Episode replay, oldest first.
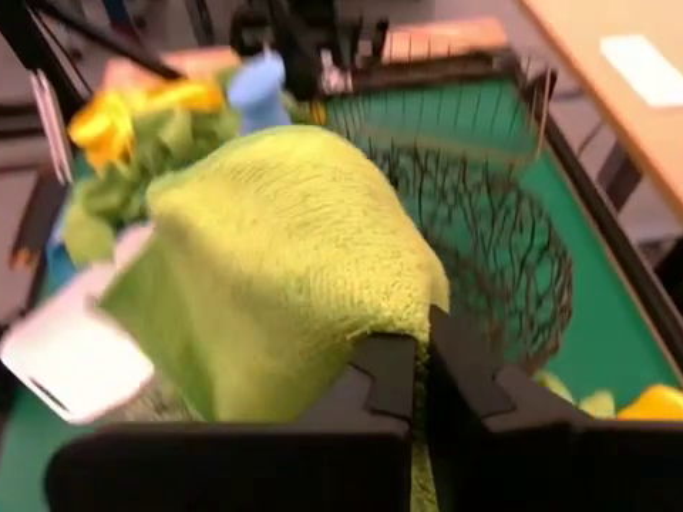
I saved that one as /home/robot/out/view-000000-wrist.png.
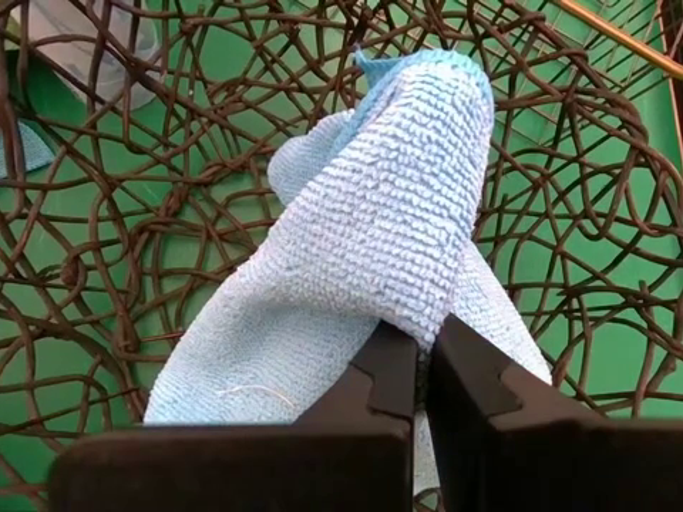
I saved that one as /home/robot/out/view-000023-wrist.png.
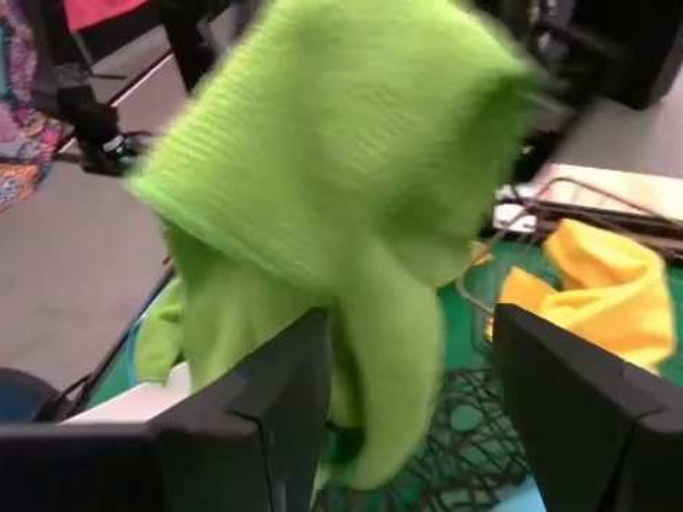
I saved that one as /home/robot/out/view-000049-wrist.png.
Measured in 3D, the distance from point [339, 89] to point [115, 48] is 3367 mm.
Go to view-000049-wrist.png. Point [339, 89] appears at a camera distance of 114 mm.
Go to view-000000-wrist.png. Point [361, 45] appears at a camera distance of 583 mm.
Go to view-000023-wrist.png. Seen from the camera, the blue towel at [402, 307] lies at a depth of 88 mm.
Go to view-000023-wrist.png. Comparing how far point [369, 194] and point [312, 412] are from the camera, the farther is point [369, 194].
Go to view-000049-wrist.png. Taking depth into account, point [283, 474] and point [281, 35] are 92 mm apart.
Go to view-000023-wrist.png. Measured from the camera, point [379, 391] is 66 mm away.
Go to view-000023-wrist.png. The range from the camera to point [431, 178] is 91 mm.
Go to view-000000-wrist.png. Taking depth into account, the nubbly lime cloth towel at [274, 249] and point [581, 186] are 633 mm apart.
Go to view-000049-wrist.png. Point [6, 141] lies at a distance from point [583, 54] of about 2651 mm.
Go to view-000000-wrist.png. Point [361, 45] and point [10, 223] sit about 1780 mm from each other.
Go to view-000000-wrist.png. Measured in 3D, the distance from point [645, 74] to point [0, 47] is 2912 mm.
